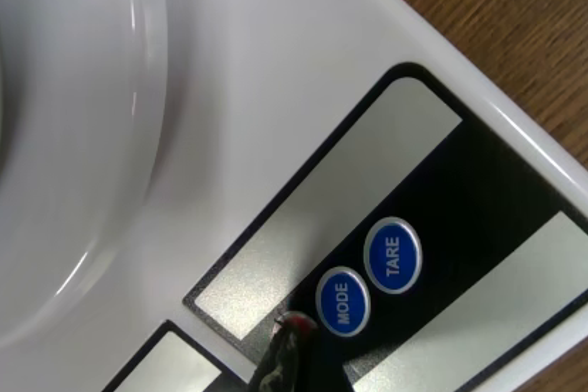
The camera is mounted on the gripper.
Operator: Vertically in the image, from the scale located at column 343, row 134 to the TARE button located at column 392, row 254: up or down?
Robot: down
Operator: Is the TARE button under 2.2 centimetres across? Return a boolean.
Robot: true
Operator: Horizontally speaking, does the TARE button need to move left or right to be in the middle of the image?
Robot: left
